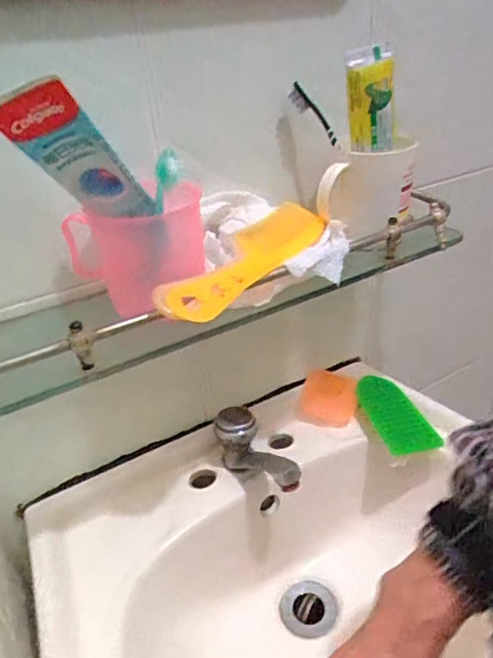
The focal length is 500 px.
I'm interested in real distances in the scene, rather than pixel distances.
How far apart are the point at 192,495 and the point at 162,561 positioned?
0.243 ft

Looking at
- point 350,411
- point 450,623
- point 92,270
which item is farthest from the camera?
point 350,411

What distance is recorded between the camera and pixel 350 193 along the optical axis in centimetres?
50.5

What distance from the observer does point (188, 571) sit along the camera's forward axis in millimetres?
480

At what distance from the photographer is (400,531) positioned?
568 millimetres

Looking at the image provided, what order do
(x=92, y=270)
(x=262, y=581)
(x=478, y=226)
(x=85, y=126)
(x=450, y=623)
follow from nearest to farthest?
(x=450, y=623) → (x=85, y=126) → (x=92, y=270) → (x=262, y=581) → (x=478, y=226)

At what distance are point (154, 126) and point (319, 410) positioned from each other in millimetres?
374

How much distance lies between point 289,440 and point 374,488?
11.2cm

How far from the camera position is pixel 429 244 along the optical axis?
0.490 metres

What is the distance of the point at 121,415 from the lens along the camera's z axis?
0.573 meters

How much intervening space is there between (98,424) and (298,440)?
0.748 ft

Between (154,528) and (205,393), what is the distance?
18.2cm

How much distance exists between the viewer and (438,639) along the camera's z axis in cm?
27.8

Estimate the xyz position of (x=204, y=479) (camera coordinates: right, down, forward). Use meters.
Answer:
(-0.045, 0.162, 0.533)

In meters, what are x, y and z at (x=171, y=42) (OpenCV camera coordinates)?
(-0.065, -0.251, 0.433)

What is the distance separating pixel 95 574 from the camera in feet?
1.435

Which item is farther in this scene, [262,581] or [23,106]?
[262,581]

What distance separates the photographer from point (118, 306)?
430 mm

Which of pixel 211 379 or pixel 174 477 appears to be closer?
pixel 174 477

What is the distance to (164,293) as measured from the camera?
0.354 m

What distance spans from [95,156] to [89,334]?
0.398 ft

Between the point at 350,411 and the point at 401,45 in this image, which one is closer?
the point at 401,45

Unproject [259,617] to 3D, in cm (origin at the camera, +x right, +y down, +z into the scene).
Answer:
(1.4, 29.7, 51.0)
